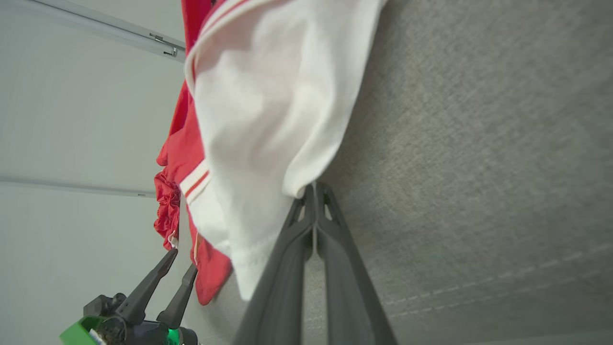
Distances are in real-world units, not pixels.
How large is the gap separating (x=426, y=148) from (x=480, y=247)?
0.115 feet

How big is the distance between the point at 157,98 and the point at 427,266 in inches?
37.35

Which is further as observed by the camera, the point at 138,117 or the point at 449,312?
the point at 138,117

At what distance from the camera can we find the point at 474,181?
0.071 metres

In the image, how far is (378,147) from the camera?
0.307ft

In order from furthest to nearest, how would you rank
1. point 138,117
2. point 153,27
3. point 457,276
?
point 138,117 > point 153,27 > point 457,276

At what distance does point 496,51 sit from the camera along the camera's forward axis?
0.207ft

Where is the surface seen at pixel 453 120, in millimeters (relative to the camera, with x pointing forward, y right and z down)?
(73, 46, -16)

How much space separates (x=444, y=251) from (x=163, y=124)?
1021mm

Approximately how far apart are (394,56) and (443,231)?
0.212ft

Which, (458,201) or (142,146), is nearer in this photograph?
(458,201)

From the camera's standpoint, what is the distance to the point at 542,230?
61mm

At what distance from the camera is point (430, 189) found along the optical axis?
81mm

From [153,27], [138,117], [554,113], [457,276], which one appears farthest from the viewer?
[138,117]

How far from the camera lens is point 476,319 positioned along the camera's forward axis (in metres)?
0.083

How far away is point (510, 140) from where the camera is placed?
0.206ft

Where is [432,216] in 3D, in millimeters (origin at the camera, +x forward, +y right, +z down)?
(82, 44, 16)

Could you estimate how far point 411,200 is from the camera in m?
0.086

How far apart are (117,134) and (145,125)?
11.7 cm

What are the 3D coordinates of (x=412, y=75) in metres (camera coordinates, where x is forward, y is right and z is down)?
(0.082, 0.037, -0.033)

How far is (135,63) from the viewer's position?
27.13 inches

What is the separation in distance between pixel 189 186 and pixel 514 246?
134mm

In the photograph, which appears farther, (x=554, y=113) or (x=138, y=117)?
(x=138, y=117)
